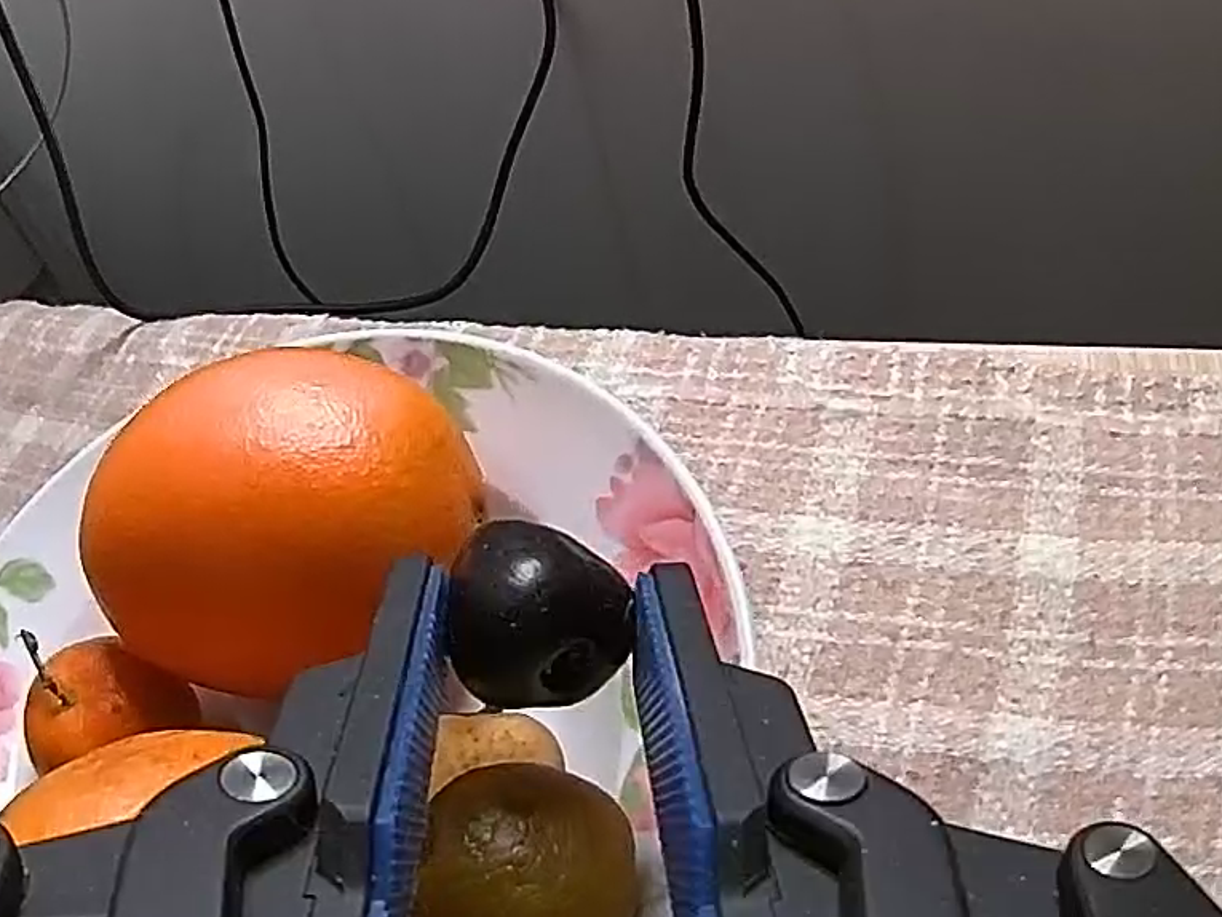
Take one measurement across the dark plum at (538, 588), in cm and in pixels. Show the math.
Real size: about 2.4 cm
Opposite edges: (536, 523), (543, 708)
Size in pixels = sqrt((543 - 536)^2 + (708 - 523)^2) = 185 px
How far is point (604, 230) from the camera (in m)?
0.411
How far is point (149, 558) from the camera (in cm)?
15.7
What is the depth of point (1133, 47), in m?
0.262
